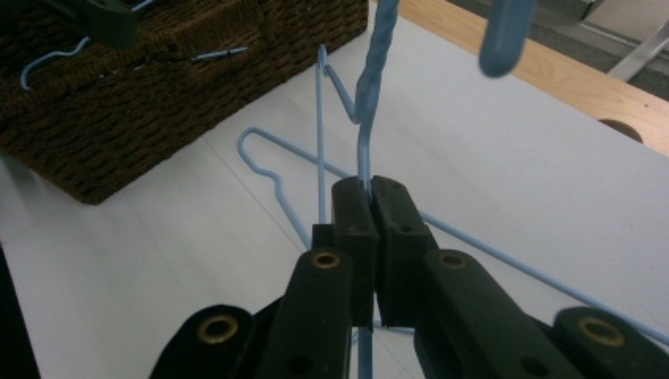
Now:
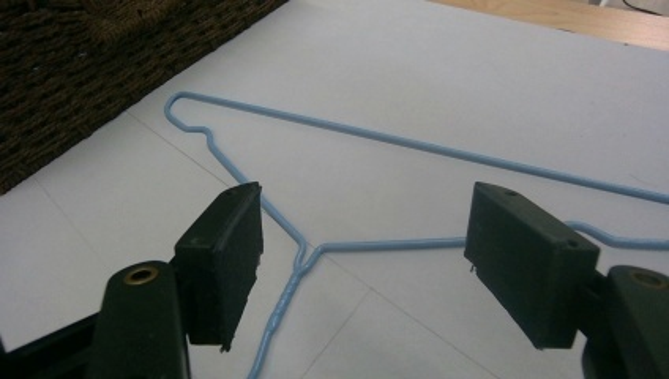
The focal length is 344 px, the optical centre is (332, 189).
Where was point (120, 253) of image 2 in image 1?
[198, 287]
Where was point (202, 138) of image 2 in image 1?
[271, 183]
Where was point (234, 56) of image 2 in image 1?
[303, 93]
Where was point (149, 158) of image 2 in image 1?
[222, 194]
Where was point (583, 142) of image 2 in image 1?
[609, 267]
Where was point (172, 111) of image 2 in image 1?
[244, 146]
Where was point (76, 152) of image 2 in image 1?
[158, 172]
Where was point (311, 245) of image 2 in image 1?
hidden
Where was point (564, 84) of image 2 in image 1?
[606, 198]
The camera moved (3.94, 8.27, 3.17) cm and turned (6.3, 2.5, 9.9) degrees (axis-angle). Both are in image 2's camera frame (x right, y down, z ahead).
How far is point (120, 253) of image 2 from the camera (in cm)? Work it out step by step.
Match in image 1: (198, 287)
Lens distortion: small
Without the rotation = (198, 287) rotated by (-6.3, -2.5, -9.9) degrees = (198, 356)
Parallax in y = 356 − 253 = 103 px
Pixels from centre = 356 − 189 = 167 px
Depth = (focal length × move down − pixels from centre × move ahead) / parallax = (344 × 8.27 − 167 × 3.17) / 103 = (2844.88 − 529.39) / 103 = 2315.49 / 103 = 22.5 cm
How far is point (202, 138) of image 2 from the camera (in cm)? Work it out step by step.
Match in image 1: (271, 183)
Lens distortion: small
Without the rotation = (271, 183) rotated by (-6.3, -2.5, -9.9) degrees = (258, 233)
Parallax in y = 233 − 138 = 95 px
Pixels from centre = 233 − 189 = 44 px
Depth = (focal length × move down − pixels from centre × move ahead) / parallax = (344 × 8.27 − 44 × 3.17) / 95 = (2844.88 − 139.48) / 95 = 2705.4 / 95 = 28.5 cm
